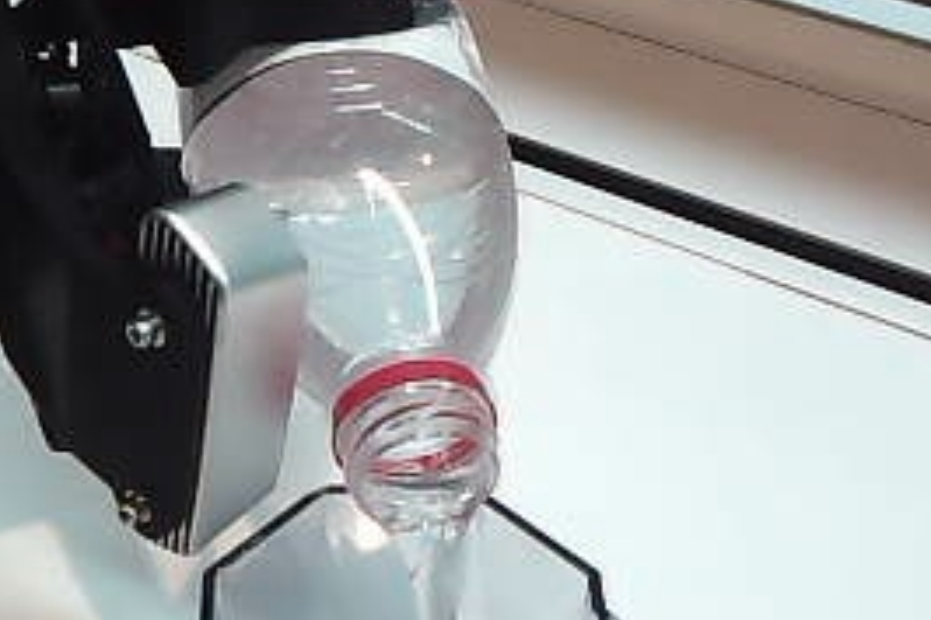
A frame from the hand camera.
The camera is 35 centimeters above the table.
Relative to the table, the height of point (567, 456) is 0 centimeters.
